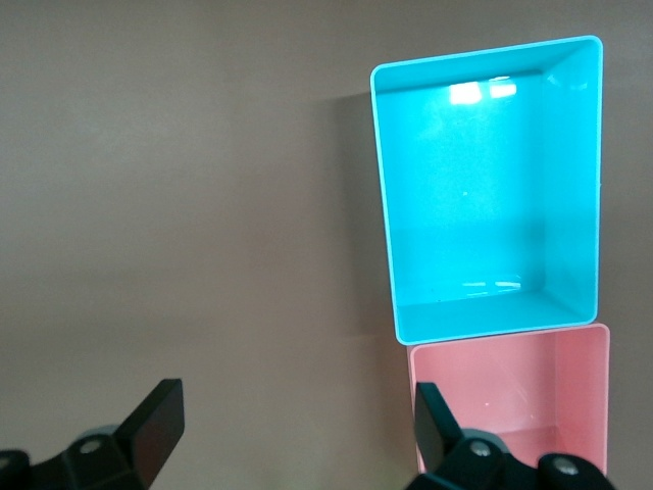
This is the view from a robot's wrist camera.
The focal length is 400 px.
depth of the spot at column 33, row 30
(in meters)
0.502 meters

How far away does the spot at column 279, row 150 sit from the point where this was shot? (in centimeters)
53.0 centimeters

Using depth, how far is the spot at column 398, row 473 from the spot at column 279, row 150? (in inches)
21.1 inches

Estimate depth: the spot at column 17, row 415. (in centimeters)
62.0 centimeters

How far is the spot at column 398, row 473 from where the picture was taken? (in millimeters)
633 millimeters

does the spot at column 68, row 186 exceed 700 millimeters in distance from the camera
no

